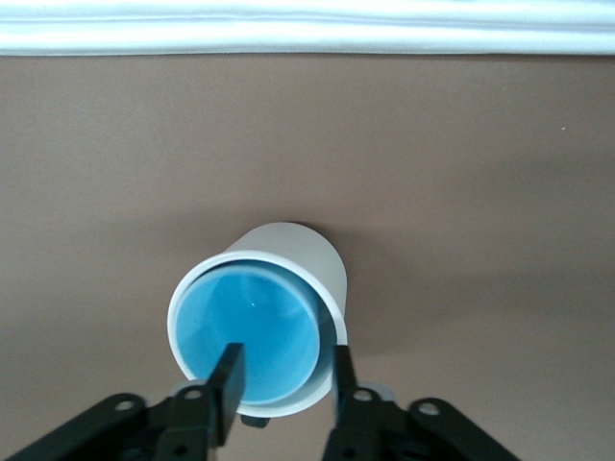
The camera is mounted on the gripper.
Looking at the mug at [307, 260] and the spot at [575, 312], the camera sits closer to the mug at [307, 260].
